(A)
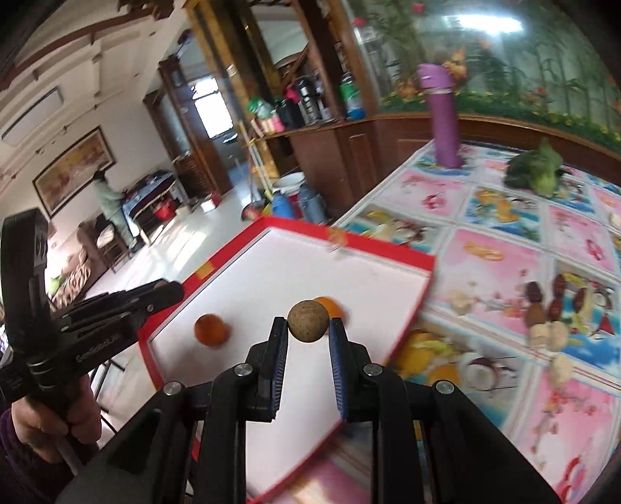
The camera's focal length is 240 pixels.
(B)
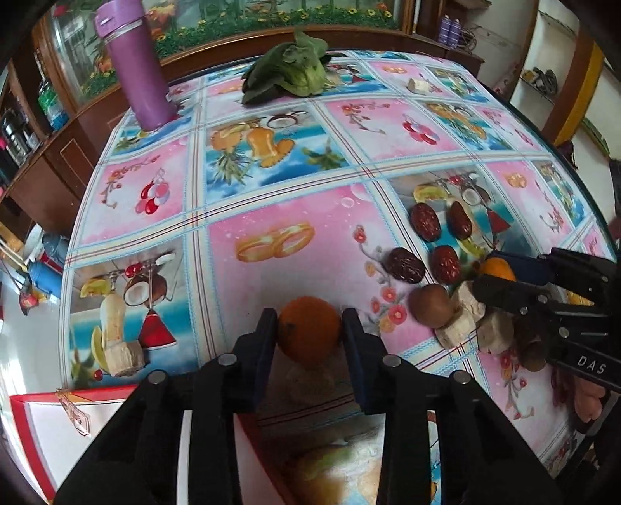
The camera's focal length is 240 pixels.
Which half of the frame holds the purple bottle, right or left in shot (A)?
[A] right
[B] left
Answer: [A] right
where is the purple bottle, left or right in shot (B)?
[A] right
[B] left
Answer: [B] left
